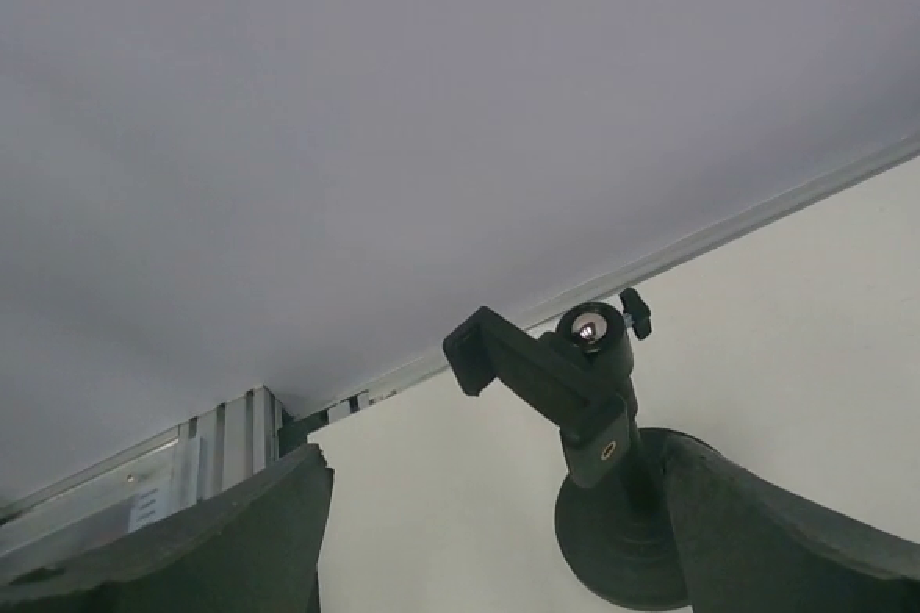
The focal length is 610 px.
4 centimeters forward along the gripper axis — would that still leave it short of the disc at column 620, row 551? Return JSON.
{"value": true}

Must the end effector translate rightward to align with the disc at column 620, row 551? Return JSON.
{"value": true}

